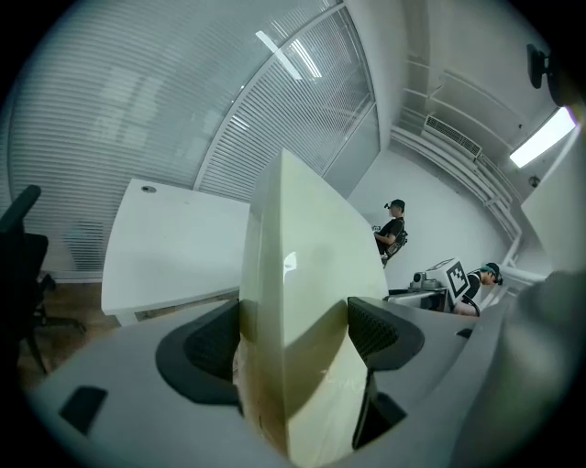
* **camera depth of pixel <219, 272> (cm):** 34.9
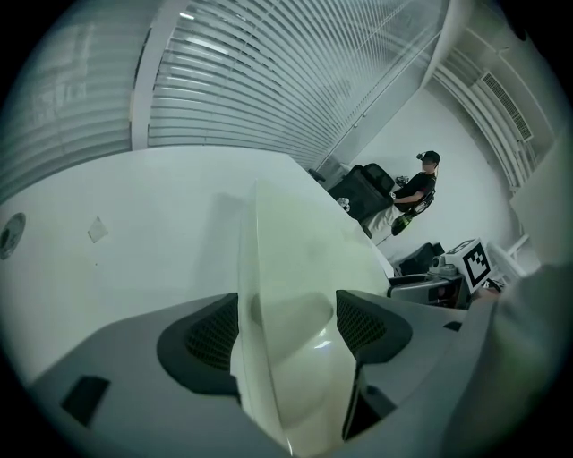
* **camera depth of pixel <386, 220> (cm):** 162.7
